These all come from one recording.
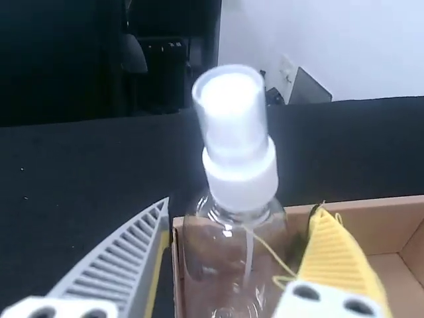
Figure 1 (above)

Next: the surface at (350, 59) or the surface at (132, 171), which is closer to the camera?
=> The surface at (132, 171)
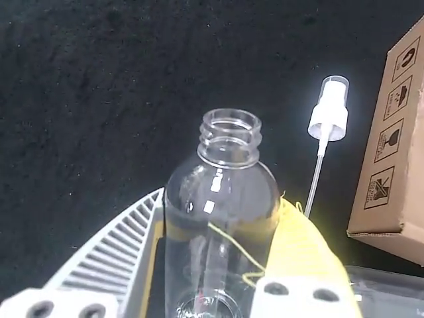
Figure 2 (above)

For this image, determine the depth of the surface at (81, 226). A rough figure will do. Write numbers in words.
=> Eighteen centimetres
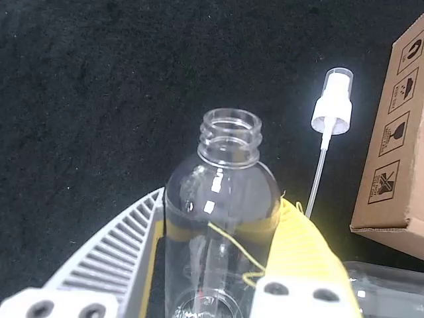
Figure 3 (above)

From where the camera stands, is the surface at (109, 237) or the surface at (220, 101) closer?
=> The surface at (109, 237)
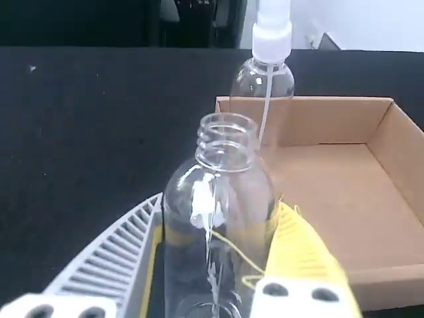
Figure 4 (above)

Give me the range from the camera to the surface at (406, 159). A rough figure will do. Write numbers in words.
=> Twenty-four centimetres
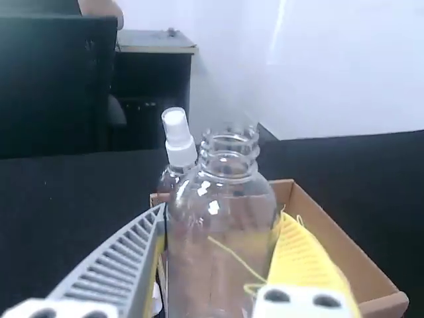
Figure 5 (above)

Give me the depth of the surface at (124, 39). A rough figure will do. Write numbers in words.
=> One hundred thirty-seven centimetres
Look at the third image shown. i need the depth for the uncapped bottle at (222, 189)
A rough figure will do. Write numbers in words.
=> Ten centimetres
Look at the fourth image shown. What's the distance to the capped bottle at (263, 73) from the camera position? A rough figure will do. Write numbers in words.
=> Sixteen centimetres
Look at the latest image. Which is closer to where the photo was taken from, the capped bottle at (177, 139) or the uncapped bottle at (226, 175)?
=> The uncapped bottle
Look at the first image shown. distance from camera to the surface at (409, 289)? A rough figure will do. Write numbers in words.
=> Nineteen centimetres
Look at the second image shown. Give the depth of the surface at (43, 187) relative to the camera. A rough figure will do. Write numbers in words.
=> Nineteen centimetres
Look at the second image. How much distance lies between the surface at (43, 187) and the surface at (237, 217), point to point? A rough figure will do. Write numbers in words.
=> Fourteen centimetres
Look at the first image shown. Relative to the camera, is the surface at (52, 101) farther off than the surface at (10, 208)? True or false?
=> True
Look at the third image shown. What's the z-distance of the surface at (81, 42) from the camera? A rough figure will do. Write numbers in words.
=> Twenty-two centimetres
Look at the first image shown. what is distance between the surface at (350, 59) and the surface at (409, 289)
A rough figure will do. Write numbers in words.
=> Eighty-nine centimetres
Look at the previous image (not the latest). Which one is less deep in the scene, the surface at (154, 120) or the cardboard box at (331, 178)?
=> The cardboard box at (331, 178)
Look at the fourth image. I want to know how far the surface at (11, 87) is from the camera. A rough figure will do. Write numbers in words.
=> Thirty-three centimetres
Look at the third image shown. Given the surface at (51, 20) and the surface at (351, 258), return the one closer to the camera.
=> The surface at (351, 258)
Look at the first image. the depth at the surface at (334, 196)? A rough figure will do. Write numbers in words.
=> Twenty-six centimetres
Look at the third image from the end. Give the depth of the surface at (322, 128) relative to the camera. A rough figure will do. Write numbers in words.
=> Twenty centimetres
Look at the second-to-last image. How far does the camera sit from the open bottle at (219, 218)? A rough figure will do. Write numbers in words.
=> Ten centimetres
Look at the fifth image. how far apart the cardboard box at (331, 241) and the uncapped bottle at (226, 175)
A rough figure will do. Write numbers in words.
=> Twenty-one centimetres
